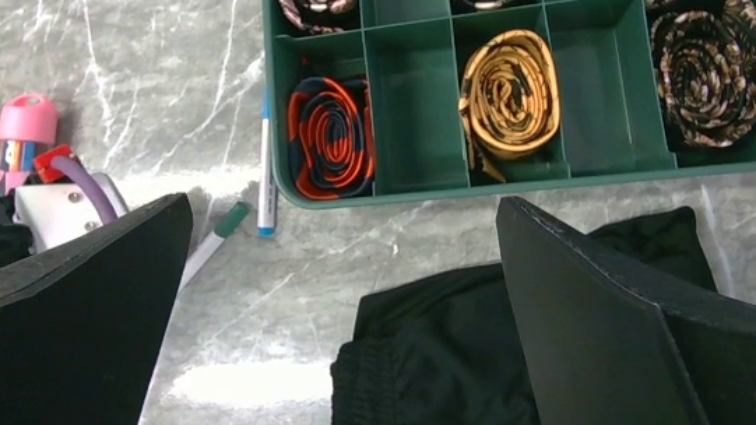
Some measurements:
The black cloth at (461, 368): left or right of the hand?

Right.

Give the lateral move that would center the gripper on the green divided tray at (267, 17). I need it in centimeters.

Left by 5.9cm.

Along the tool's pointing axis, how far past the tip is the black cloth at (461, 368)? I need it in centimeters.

~3.6cm.

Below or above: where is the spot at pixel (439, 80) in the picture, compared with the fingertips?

Above.

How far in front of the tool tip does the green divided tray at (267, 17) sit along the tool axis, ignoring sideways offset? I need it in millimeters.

~219mm.

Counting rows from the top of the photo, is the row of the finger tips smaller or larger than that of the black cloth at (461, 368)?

Smaller.

